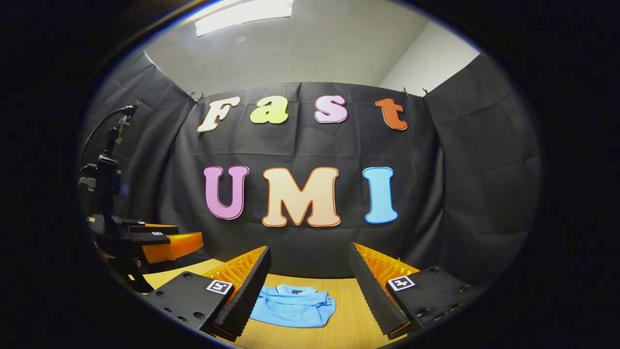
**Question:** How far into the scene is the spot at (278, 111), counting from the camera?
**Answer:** 83.4 centimeters

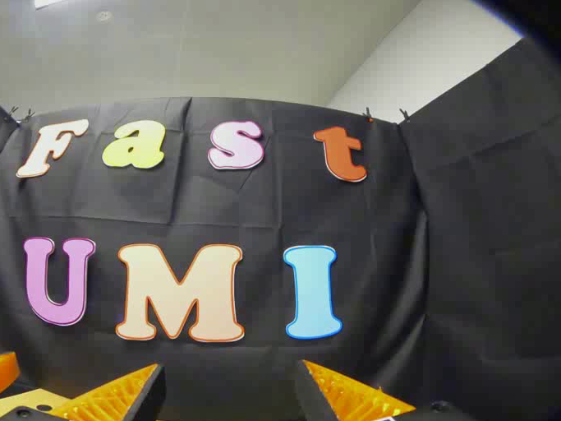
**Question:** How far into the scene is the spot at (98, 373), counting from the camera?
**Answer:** 46.3 centimeters

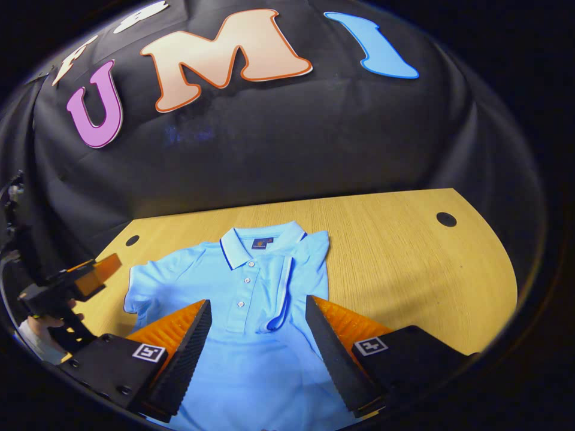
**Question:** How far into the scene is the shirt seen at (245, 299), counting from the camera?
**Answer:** 25.1 centimeters

